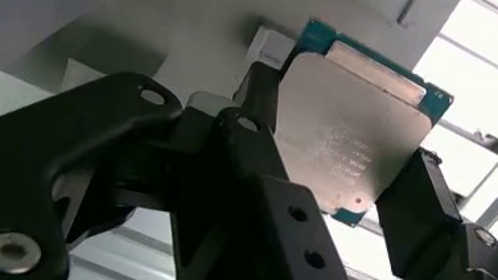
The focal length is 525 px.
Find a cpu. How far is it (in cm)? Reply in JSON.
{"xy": [357, 136], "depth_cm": 14.4}
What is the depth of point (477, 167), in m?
0.29
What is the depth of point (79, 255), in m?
0.34
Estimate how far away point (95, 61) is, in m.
0.26
